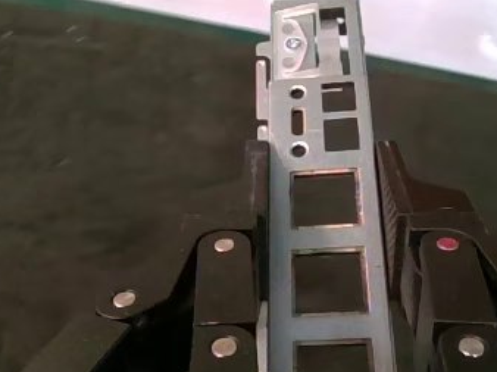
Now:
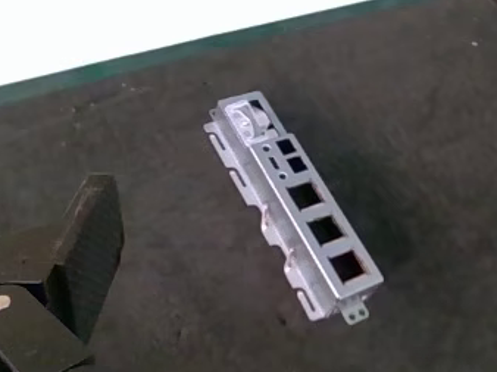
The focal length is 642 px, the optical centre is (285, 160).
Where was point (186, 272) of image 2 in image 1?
out of view
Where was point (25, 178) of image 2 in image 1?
out of view
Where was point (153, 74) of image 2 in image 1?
[123, 33]
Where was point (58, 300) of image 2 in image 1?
on the gripper
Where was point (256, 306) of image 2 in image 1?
out of view
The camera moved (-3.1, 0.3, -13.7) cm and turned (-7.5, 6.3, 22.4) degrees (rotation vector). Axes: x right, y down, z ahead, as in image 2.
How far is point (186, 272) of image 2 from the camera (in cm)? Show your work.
Match in image 1: out of view, so can't triangulate
Depth by eye ≈ 30.3 cm
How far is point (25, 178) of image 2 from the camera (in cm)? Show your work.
Match in image 1: out of view, so can't triangulate
Depth by eye ≈ 30.6 cm
